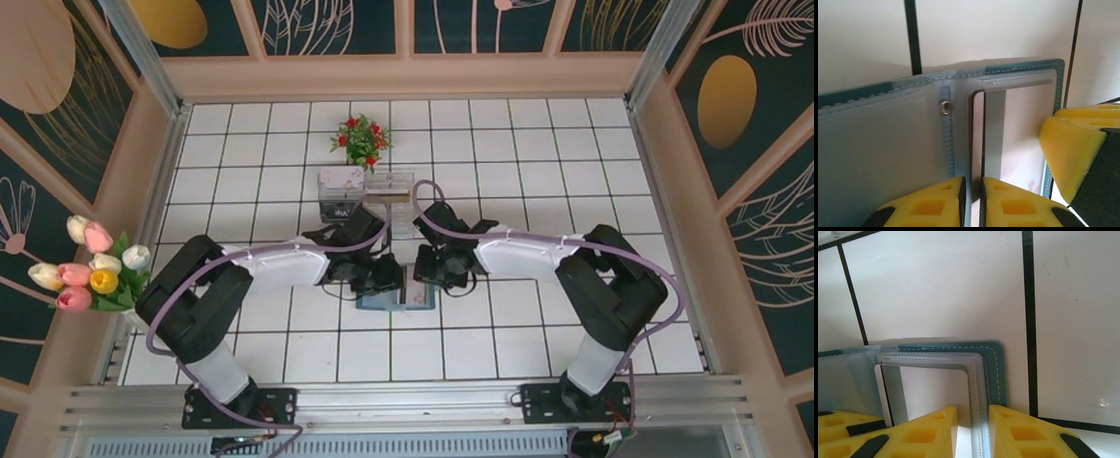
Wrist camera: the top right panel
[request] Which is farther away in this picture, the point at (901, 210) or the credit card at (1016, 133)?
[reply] The credit card at (1016, 133).
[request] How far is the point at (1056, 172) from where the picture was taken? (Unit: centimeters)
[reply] 9.0 cm.
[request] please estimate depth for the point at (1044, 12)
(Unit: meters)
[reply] 0.101 m.
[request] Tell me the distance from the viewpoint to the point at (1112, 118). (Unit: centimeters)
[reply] 9.9 cm.
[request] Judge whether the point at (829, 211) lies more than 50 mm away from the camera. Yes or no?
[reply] Yes.
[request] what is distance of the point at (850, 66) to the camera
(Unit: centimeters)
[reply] 6.5 cm.
